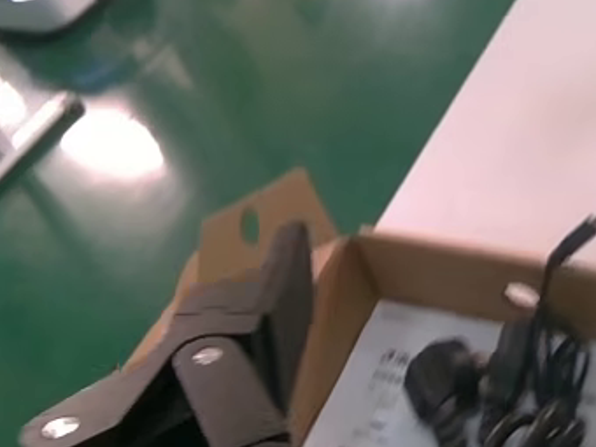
Q: Pixel x=340, y=256 from pixel x=388, y=2, distance (meters)? Number only.
A: 1.82
Q: Camera-to-pixel x=388, y=2 range (meters)? Number only.
A: 2.08
Q: Tell which is farther away: pixel x=532, y=176 or pixel x=149, y=297.
A: pixel x=149, y=297
Q: For the log: distance between pixel x=149, y=297 and pixel x=198, y=174 (meters)? Number only.
A: 0.34
